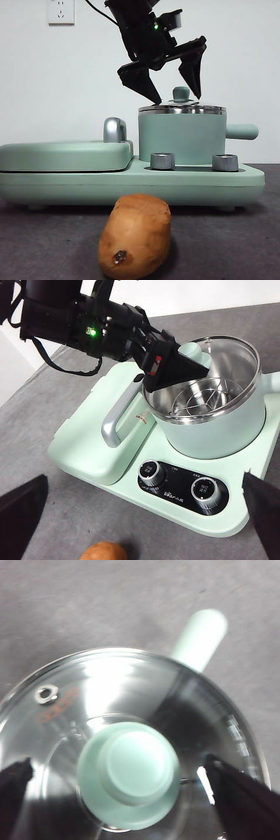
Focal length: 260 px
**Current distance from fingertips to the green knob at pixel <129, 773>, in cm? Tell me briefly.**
Around 1.9 centimetres, I'd say.

